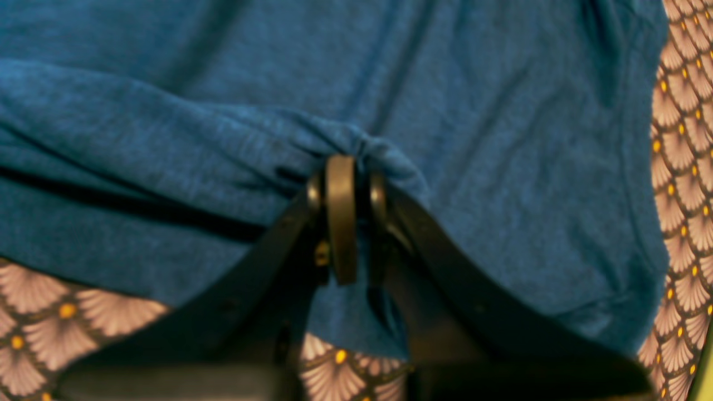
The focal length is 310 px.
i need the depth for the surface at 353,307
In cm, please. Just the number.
13.6
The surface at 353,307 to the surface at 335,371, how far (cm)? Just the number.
3.1
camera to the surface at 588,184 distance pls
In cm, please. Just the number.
16.4
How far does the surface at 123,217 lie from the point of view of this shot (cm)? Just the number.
11.6
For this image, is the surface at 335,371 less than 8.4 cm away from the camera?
no
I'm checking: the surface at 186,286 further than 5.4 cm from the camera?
yes
